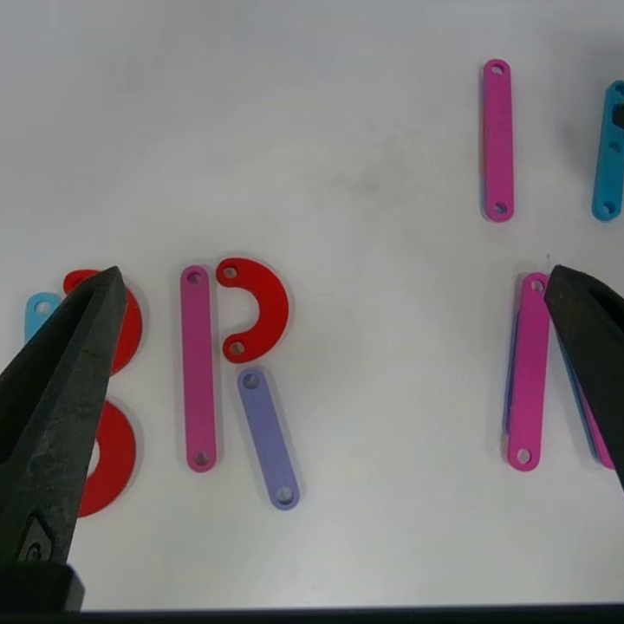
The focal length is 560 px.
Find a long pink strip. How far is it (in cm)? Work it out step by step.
Location: (532, 319)
Endpoints: (521, 470), (536, 273)
Apparent size = √((536 − 521)² + (470 − 273)²) = 198 px
Real size ≈ 12.9 cm
Depth = focal length × real size / apparent size = 560 × 12.9 / 198 = 36.5 cm
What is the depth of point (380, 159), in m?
0.40
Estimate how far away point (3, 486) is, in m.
0.07
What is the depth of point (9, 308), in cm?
35.5
